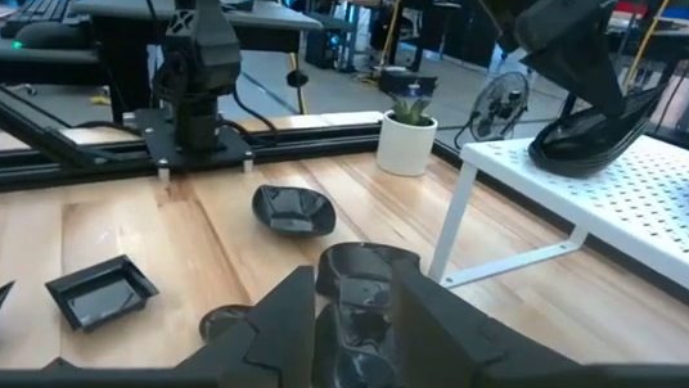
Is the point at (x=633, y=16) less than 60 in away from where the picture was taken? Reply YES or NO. NO.
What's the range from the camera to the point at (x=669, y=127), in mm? About 2402 mm.
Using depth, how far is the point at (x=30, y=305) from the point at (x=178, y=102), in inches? The distance is about 10.9 in.
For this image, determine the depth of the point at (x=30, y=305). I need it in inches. I'd say 11.5 in.
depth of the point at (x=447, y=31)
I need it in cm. It's about 484.6 cm away.
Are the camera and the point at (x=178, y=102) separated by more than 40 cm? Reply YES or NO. YES.
